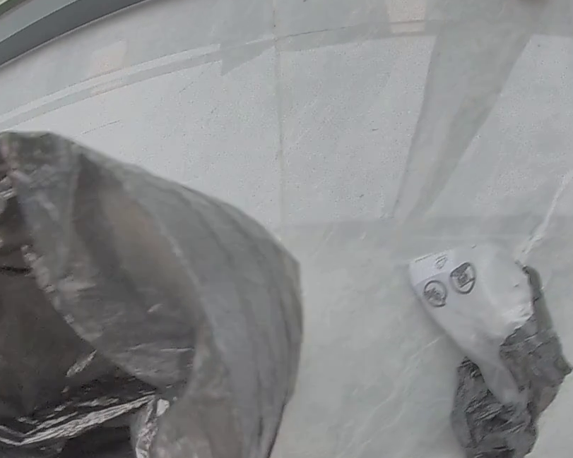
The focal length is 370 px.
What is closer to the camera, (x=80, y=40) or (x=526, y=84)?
(x=526, y=84)

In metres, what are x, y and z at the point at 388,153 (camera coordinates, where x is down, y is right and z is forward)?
(-0.071, 0.096, 0.345)

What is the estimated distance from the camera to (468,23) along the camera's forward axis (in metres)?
0.350

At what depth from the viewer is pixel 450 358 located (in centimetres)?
30.3

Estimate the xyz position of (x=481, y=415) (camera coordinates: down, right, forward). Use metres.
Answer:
(0.144, 0.163, 0.259)

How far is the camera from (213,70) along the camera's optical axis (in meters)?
0.400

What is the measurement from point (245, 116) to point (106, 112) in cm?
18.9

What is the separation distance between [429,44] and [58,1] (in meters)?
0.486

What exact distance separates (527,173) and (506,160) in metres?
0.023

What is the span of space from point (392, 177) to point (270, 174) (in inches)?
4.57

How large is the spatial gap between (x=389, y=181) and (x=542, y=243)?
0.151m

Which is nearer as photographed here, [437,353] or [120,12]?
[437,353]

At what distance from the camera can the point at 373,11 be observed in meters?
0.373

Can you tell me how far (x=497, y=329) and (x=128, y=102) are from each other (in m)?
0.444

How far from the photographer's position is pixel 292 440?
31.4 centimetres

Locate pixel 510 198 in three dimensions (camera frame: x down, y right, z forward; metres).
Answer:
(-0.032, 0.205, 0.316)

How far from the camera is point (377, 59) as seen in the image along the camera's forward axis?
1.191 feet

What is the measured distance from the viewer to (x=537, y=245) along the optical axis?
30.5cm

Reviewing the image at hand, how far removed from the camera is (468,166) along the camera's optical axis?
0.328 metres

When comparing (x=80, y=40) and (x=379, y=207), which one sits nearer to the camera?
(x=379, y=207)

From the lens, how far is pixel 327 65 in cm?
37.3
